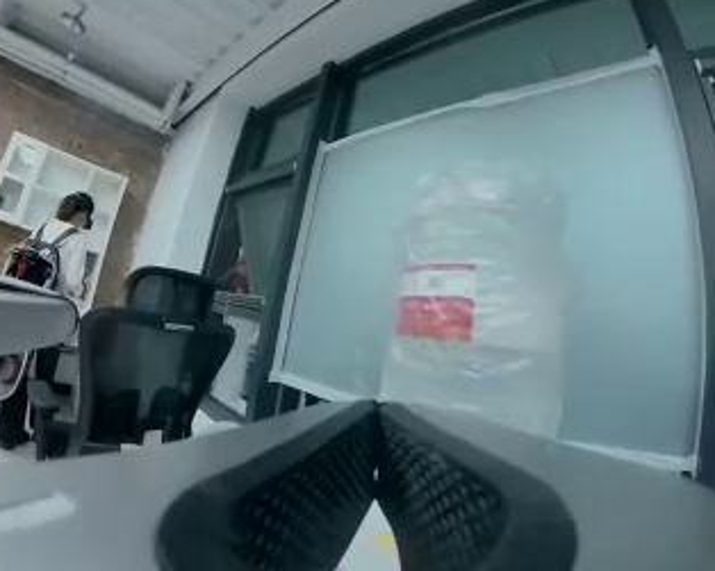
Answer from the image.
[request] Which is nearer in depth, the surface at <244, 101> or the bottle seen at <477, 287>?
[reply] the bottle seen at <477, 287>
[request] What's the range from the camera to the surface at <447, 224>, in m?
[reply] ~0.442 metres
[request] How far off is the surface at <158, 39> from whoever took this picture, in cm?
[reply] ~197.0 centimetres
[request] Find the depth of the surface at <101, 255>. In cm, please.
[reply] ~243.5 centimetres
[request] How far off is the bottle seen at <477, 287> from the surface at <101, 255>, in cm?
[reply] ~301.0 centimetres
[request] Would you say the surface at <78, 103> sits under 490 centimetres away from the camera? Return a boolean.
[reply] true
